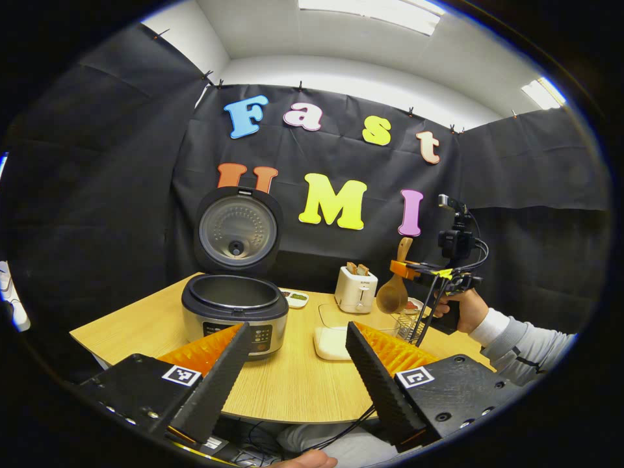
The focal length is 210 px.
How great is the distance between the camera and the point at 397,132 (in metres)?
1.073

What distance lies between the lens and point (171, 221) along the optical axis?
36.26 inches

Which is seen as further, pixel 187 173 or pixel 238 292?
pixel 187 173

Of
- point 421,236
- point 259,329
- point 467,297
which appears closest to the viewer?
point 467,297

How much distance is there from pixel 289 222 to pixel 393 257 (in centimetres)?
58.4

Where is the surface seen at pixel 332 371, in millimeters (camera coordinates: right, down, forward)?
(47, 334, 352)

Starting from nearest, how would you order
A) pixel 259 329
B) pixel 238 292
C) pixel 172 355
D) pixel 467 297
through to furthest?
pixel 172 355 → pixel 467 297 → pixel 259 329 → pixel 238 292

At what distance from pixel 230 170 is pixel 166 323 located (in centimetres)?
85.0

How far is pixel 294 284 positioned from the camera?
1.029 metres

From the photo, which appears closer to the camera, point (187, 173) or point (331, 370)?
point (331, 370)

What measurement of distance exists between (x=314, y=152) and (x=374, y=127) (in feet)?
1.400

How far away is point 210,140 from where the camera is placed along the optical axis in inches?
36.48

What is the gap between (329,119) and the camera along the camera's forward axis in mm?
1031

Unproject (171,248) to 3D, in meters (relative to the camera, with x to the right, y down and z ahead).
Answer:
(-0.748, 0.089, 0.927)

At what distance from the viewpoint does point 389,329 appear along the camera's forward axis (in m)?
0.581

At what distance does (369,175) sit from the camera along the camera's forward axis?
107.4 cm

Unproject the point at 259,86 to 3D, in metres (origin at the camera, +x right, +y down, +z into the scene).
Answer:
(-0.322, -1.060, 0.955)

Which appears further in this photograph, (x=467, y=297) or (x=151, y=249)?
(x=151, y=249)

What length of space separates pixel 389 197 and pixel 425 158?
0.406 m

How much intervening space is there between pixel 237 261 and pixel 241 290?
0.136 meters

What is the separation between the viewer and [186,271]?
95.1cm

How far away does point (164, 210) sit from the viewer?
0.880 metres

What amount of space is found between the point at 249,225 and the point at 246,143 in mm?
672
